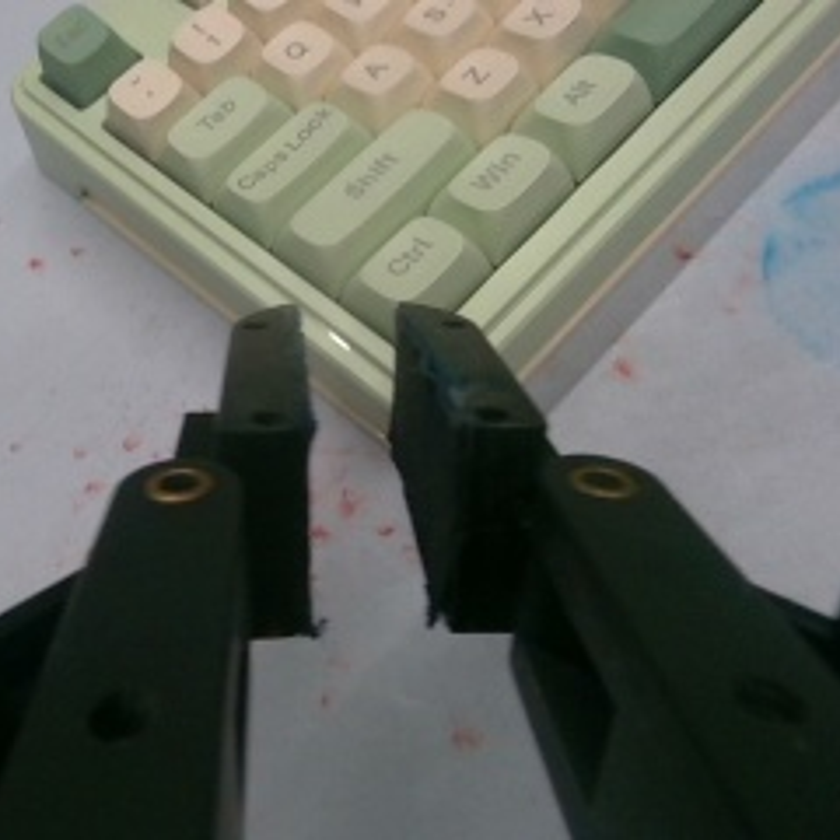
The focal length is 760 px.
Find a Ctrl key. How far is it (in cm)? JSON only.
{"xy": [428, 271], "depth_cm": 13.1}
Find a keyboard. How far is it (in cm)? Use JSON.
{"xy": [474, 159], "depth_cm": 14.1}
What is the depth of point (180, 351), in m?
0.174
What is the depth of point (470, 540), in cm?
8.2
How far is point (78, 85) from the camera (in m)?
0.173
